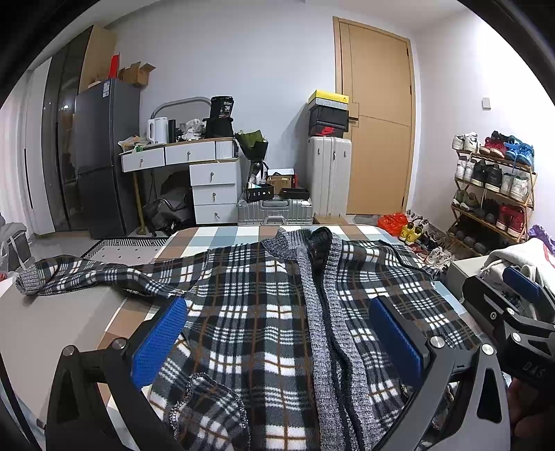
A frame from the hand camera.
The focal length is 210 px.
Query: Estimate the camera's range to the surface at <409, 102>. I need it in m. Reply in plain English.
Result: It's roughly 1.51 m from the lens.
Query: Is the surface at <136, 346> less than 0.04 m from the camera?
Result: nope
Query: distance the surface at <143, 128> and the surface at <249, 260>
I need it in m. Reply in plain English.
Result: About 1.92 m, straight-line.
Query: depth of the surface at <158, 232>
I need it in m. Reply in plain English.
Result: The depth is 1.60 m.
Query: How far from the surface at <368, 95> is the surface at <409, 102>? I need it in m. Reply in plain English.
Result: That's roughly 0.48 m.
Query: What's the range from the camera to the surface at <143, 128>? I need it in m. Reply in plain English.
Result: 1.52 m, roughly.
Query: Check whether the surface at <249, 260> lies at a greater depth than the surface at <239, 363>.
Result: yep
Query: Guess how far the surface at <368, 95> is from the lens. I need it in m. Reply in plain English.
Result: Depth: 1.52 m.
